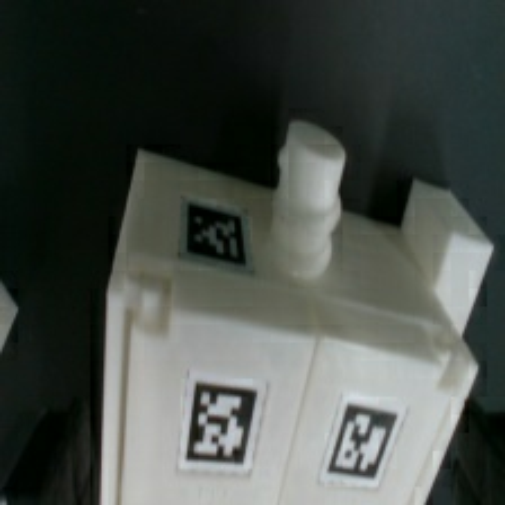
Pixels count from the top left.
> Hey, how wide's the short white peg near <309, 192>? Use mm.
23 mm
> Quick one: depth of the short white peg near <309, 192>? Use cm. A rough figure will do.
12 cm
